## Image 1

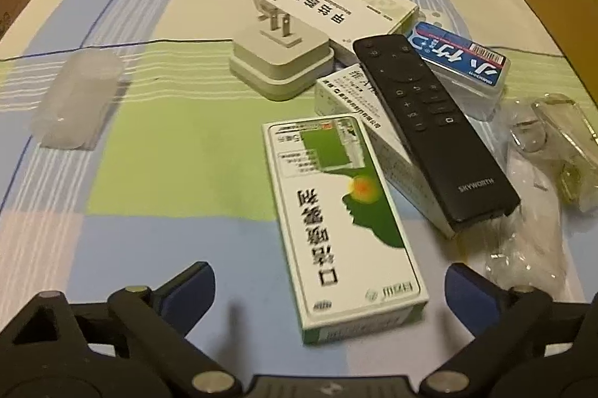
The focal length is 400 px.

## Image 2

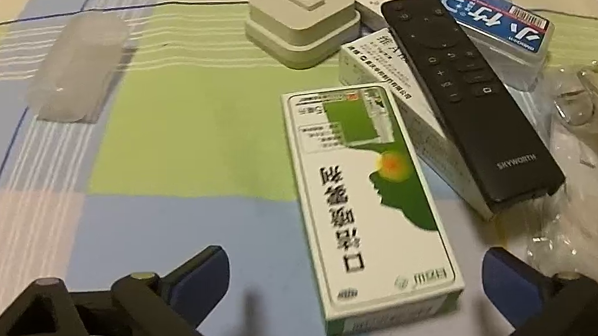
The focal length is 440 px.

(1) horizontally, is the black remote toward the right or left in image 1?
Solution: right
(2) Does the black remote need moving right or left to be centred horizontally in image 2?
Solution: left
